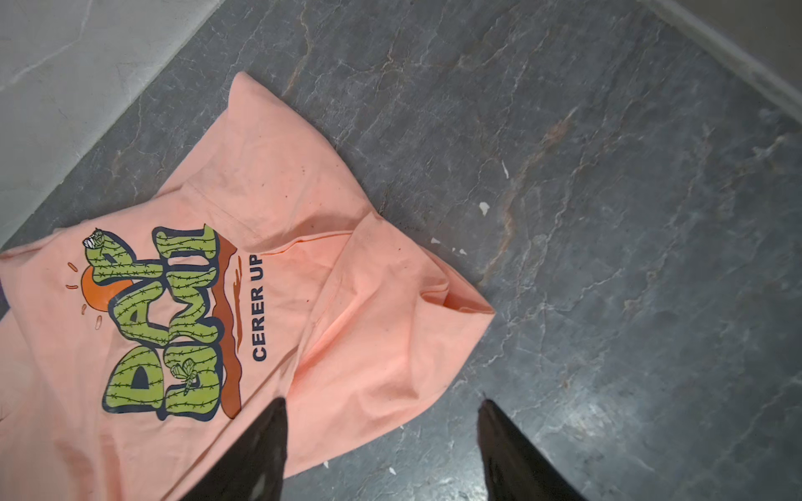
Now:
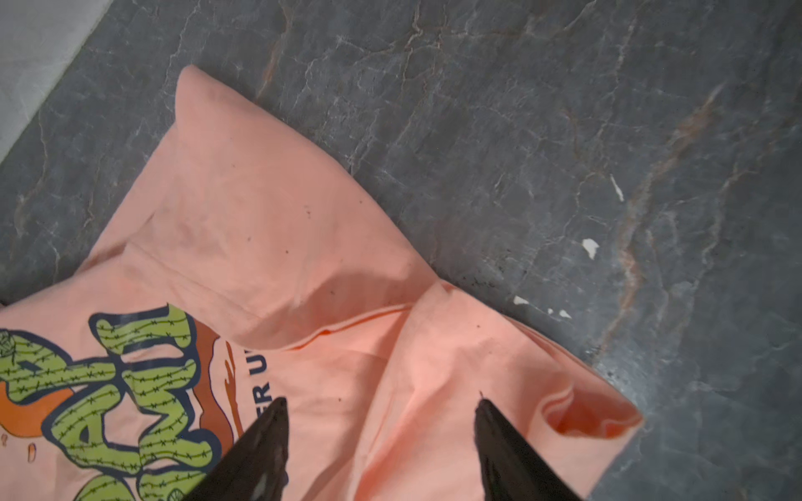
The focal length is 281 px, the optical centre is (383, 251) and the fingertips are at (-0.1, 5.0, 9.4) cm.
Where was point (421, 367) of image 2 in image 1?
[361, 275]
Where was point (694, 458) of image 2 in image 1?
[538, 356]
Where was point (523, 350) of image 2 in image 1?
[424, 266]
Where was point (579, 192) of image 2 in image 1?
[480, 170]
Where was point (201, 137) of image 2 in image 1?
[242, 118]
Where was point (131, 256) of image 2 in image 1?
[186, 190]
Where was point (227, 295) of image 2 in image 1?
[243, 221]
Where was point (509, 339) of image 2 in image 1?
[417, 259]
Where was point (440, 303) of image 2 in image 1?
[373, 227]
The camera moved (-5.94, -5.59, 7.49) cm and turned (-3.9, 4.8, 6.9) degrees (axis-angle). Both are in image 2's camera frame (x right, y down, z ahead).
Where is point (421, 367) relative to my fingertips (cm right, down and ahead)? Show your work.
Same point in image 1: (361, 275)
Lens distortion: small
Corrected for the turn = (361, 275) rotated by (3.9, -4.8, -6.9) degrees = (339, 260)
Shift in y = 260 - 367 = -107 px
Pixels from centre = 260 - 251 = 9 px
Depth = (focal length * move down - pixels from centre * move ahead) / shift = (281 * (-5.59) - 9 * 7.49) / (-107) = (-1570.79 - 67.41) / (-107) = -1638.2 / (-107) = 15.3 cm
Right of the camera ≈ 2.1 cm
Down from the camera ≈ 5.9 cm
From the fingertips = (right, down, depth) - fingertips = (2.1, 5.9, 15.3) - (-0.1, 5.0, 9.4) = (2.2, 0.9, 5.9) cm
Between the fingers? no
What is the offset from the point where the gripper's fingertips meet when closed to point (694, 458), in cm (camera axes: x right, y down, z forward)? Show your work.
Same point in image 1: (538, 356)
Lens distortion: small
Corrected for the turn = (538, 356) rotated by (3.9, -4.8, -6.9) degrees = (515, 314)
Shift in x = 515 - 694 = -179 px
Pixels from centre = 515 - 383 = 132 px
Depth = (focal length * move right - pixels from centre * move ahead) / shift = (281 * (-5.94) - 132 * 7.49) / (-179) = (-1669.14 - 988.68) / (-179) = -2657.82 / (-179) = 14.8 cm
Right of the camera ≈ 16.5 cm
Down from the camera ≈ 10.2 cm
From the fingertips = (right, down, depth) - fingertips = (16.5, 10.2, 14.8) - (-0.1, 5.0, 9.4) = (16.6, 5.2, 5.4) cm
Between the fingers? no
